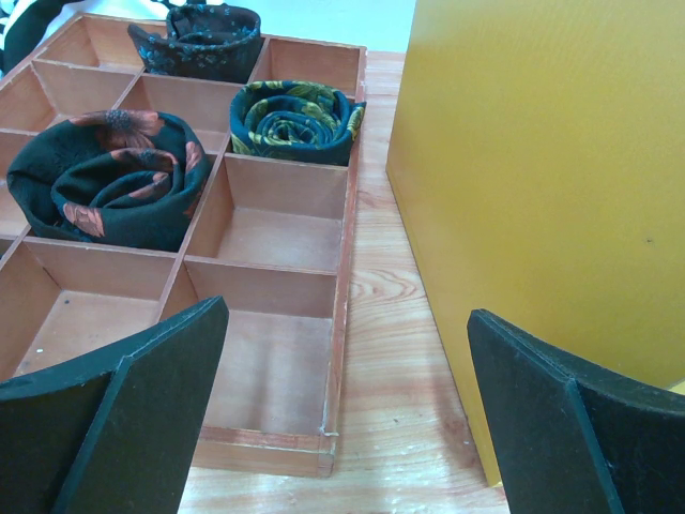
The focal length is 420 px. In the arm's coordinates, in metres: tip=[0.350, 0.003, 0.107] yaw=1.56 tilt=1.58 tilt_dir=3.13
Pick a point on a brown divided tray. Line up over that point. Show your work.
Brown divided tray: at (268, 245)
Where the gripper would land: (340, 373)
Offset right in the picture ≈ -0.051 m
Offset up in the picture ≈ 0.107 m
Picture right, in the arm's axes = (cos(yaw), sin(yaw)) = (cos(1.56), sin(1.56)) = (0.011, 1.000)
Picture up, in the arm's axes = (-sin(yaw), cos(yaw)) = (-1.000, 0.011)
Move = offset right * picture right + offset up * picture up = -0.051 * (0.011, 1.000) + 0.107 * (-1.000, 0.011) = (-0.108, -0.050) m
Goal = tip + move = (0.350, 0.003) + (-0.108, -0.050) = (0.242, -0.047) m
Length of the move = sqrt((-0.108)^2 + (-0.050)^2) = 0.119 m
Already lined up (within 0.02 m)? 0.119 >= 0.02, so no
